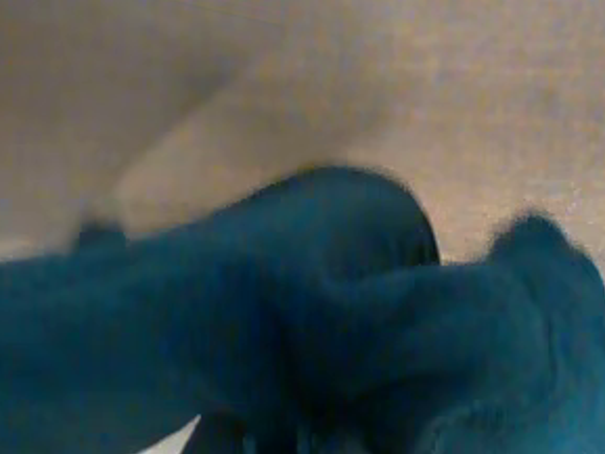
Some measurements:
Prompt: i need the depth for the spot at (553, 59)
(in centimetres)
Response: I'd estimate 53.0 cm.

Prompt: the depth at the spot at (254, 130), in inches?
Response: Maybe 22.6 in.

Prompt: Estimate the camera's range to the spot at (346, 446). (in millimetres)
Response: Depth: 71 mm.

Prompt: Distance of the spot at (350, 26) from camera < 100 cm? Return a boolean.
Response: true

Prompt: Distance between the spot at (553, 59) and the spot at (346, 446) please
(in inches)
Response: Approximately 20.4 in.

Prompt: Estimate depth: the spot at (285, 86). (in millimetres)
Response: That's 575 mm.

